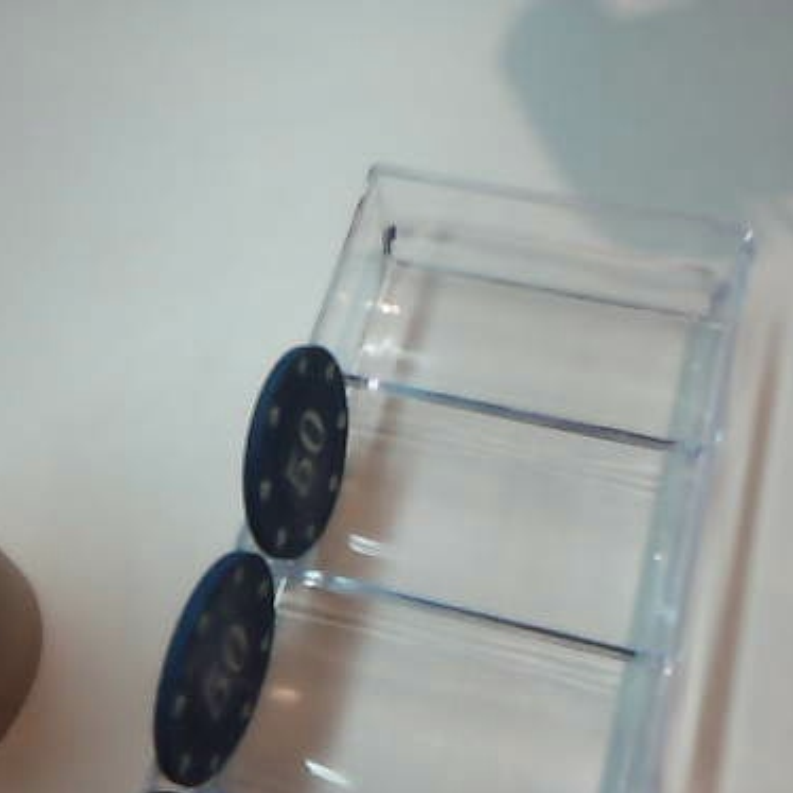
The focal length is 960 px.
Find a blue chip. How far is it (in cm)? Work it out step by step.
Pixel: (300, 425)
Edges: (281, 555), (311, 345)
Apparent size = √((311 - 281)² + (555 - 345)²) = 212 px
Physical size ≈ 3.7 cm
Distance from the camera = focal length × physical size / apparent size = 960 × 3.7 / 212 = 16.8 cm
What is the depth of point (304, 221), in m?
0.22
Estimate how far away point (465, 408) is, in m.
0.20
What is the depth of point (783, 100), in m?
0.22
